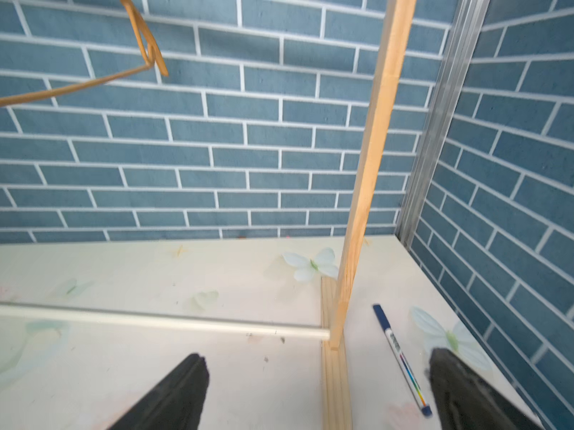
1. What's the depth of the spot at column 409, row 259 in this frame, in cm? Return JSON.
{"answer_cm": 47.2}
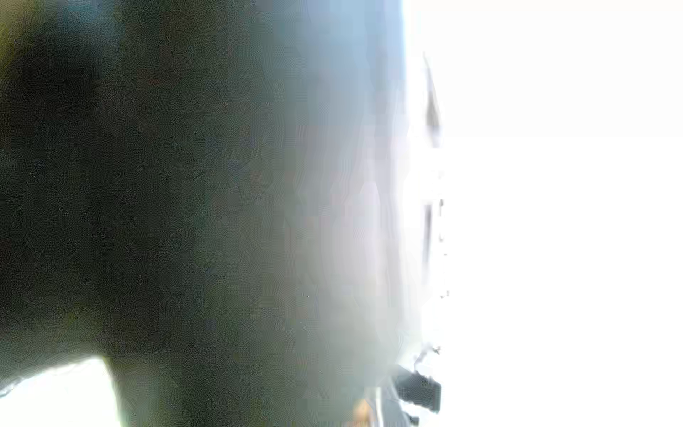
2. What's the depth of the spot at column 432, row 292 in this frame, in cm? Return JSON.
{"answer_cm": 14.9}
